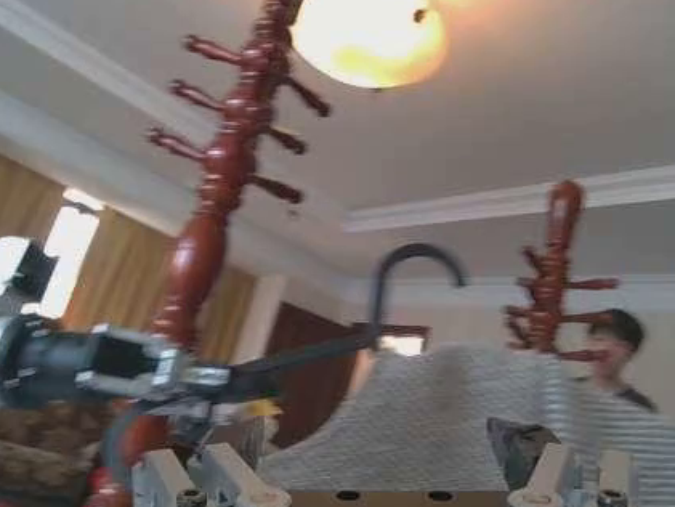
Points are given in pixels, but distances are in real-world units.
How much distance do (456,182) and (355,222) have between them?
41.45 inches

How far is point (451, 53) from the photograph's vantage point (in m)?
2.641

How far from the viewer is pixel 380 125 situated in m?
3.354

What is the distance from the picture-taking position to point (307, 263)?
5578mm

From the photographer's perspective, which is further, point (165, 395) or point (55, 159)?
point (55, 159)

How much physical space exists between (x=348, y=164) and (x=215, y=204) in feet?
9.852

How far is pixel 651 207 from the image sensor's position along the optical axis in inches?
120.20

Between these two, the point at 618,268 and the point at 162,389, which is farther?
the point at 618,268

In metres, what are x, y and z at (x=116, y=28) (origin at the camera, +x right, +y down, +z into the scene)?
(-1.107, -1.126, 3.221)

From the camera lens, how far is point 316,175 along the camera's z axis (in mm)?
4196

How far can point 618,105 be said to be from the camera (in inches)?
103.28

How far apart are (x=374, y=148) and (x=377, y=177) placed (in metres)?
0.349

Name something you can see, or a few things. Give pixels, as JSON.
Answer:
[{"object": "clothes", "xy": [485, 416]}]

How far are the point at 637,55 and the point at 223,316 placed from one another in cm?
407.3

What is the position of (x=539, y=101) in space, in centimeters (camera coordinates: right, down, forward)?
(88.4, -66.1, 277.1)

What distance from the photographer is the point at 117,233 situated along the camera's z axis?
526.1cm

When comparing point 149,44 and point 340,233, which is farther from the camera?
point 340,233

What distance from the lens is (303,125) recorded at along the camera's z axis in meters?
3.590
